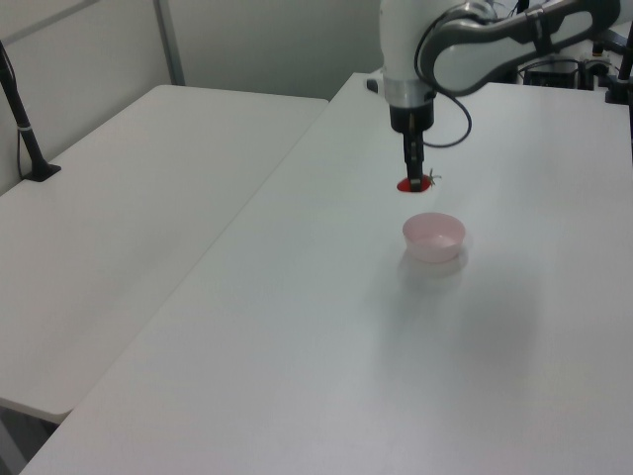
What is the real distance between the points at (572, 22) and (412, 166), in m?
0.342
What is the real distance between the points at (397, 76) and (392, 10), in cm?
10.3
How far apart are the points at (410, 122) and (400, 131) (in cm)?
2.8
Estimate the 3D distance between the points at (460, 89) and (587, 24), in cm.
17.5
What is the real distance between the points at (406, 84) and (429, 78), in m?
0.093
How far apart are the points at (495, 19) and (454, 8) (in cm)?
6.4
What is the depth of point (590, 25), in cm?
77.6
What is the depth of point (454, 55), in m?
0.817
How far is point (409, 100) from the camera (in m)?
0.970
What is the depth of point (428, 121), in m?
1.011
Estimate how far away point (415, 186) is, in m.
1.088
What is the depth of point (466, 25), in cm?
83.0
